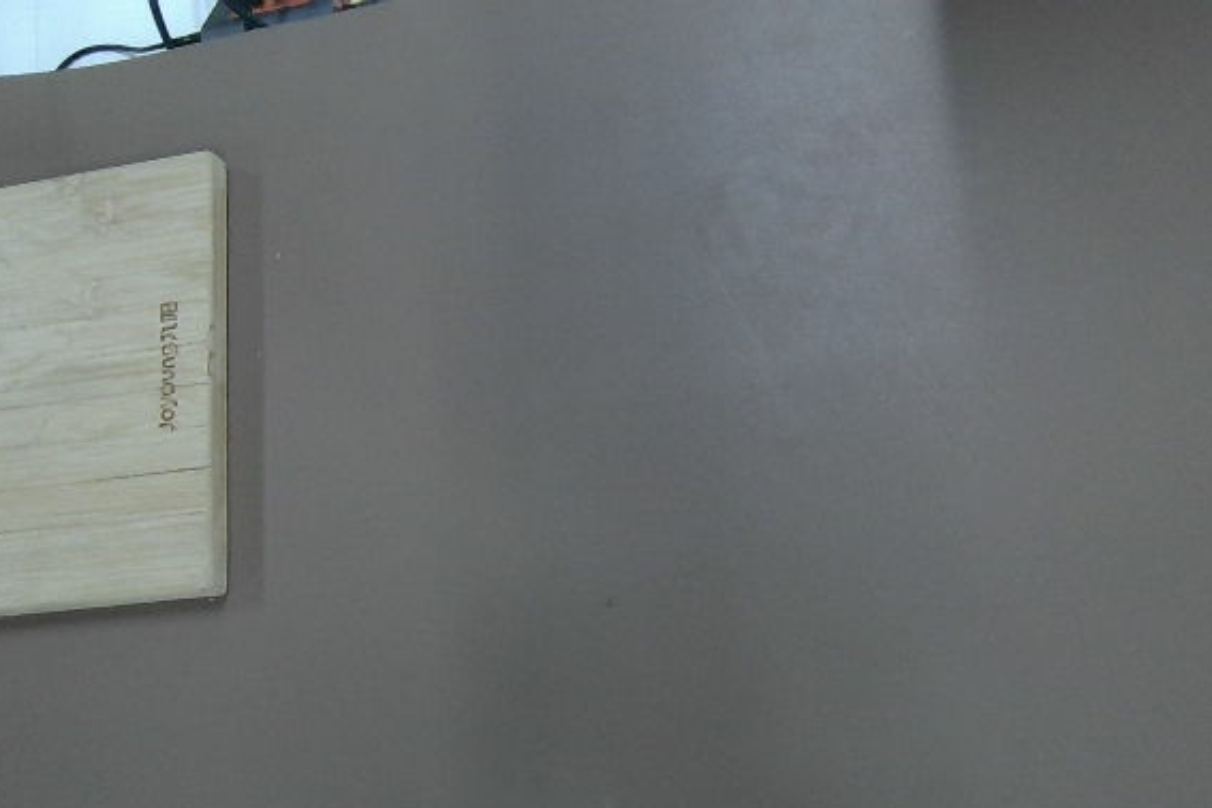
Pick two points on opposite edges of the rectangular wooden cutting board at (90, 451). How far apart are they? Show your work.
True size ≈ 23.8 cm
Endpoints: (90, 174), (90, 606)
Apparent size = 606 − 174 = 432 px
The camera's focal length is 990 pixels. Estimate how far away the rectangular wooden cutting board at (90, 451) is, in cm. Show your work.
Depth = focal length × true size ÷ apparent size = 990 × 23.8 ÷ 432 = 54.5 cm
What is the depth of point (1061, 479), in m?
0.45
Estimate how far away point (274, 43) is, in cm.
55.7
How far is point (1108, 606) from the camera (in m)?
0.43
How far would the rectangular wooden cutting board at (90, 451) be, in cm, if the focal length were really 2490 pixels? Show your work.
Depth = focal length × true size ÷ apparent size = 2490 × 23.8 ÷ 432 = 137.2 cm
